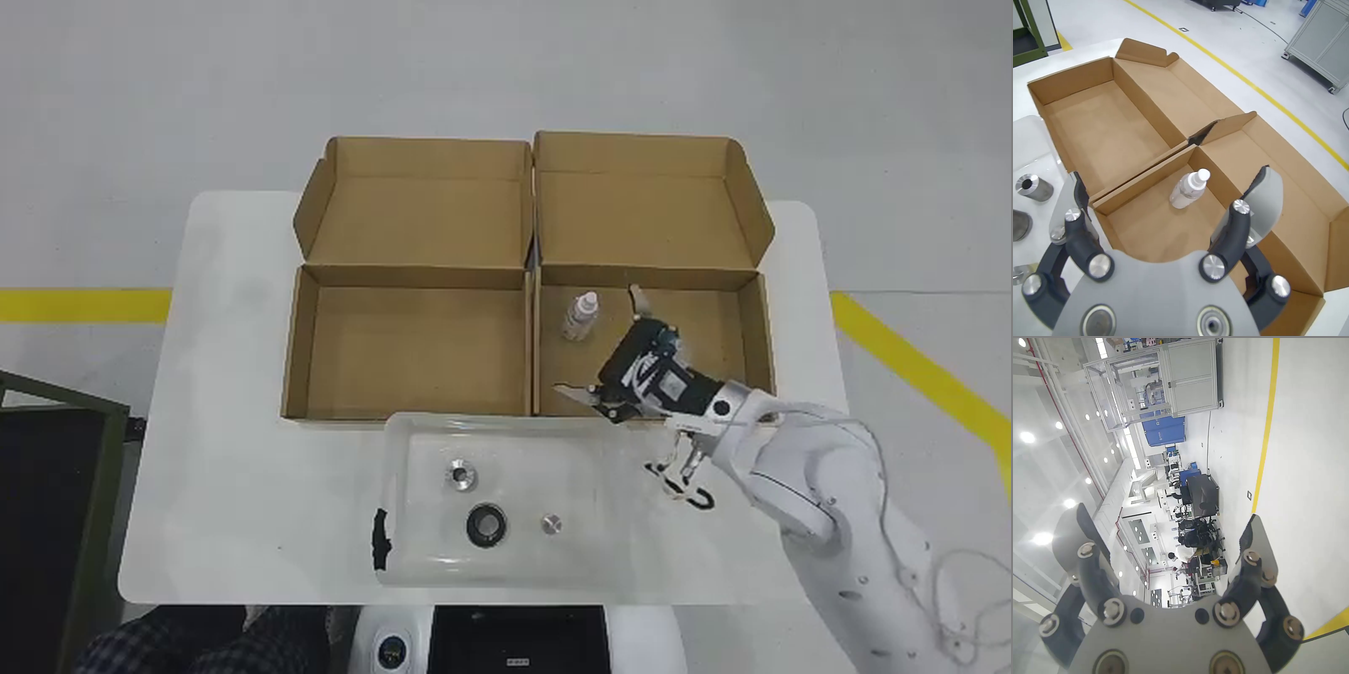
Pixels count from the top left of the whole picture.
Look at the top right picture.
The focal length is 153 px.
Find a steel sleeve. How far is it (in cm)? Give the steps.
Location: (1034, 187)
Opposite edges: (1030, 198), (1038, 177)
Size in the image = √((1038 - 1030)² + (198 - 177)²) = 22 px
Actual size ≈ 3.8 cm
Depth = focal length · actual size / size in the image = 153 · 3.8 / 22 = 26.4 cm
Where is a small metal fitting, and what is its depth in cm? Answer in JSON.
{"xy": [1018, 273], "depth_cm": 19.4}
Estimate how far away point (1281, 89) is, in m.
1.69
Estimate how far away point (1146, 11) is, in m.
2.22
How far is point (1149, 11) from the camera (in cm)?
224.0
